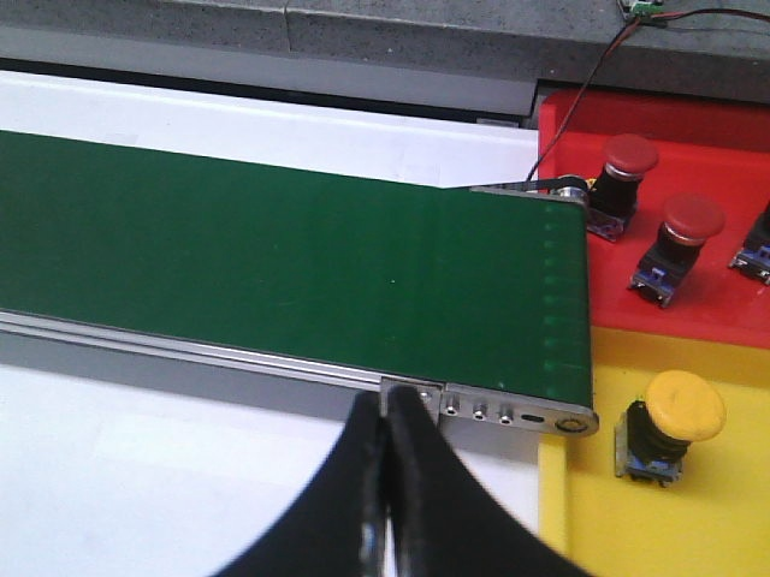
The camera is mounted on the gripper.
A person stands in front of the camera, facing it. Which of their hands, right or left, is nearer to the yellow tray located at column 704, row 525?
Answer:
left
Pushing the yellow tray located at column 704, row 525 from its right side in the image, would it travel toward the middle or the edge of the photo?
Answer:
the middle
Which way should the wrist camera pan, left or right, to bring the yellow cap located at column 686, row 408 to the middle of the image?
Answer:
right
